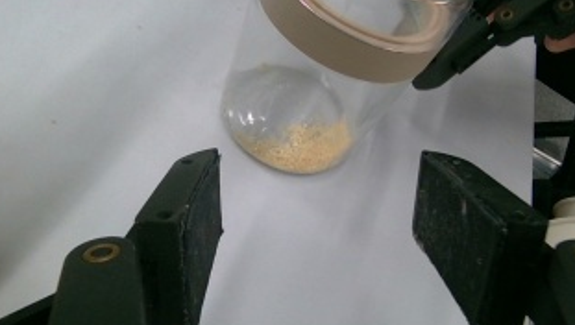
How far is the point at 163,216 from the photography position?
0.074m

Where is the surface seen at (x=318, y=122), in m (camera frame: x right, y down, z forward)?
(0.015, -0.018, 0.188)

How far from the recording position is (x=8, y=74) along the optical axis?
0.186 m

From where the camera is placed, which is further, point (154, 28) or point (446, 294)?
point (154, 28)

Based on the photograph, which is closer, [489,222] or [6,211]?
[489,222]

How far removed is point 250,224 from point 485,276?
0.128m

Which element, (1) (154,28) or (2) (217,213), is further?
(1) (154,28)

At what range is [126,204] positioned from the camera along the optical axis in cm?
17.5

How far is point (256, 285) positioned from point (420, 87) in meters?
0.132

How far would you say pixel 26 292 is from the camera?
145 mm

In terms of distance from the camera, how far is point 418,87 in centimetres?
21.4

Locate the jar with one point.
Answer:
(322, 72)

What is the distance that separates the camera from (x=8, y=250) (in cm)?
15.0

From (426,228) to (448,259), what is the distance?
0.013 meters

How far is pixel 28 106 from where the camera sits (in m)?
0.181

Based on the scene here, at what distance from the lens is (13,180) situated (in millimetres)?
163

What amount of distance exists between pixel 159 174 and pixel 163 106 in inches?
1.57

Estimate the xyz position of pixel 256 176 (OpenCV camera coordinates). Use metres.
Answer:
(-0.016, 0.007, 0.204)
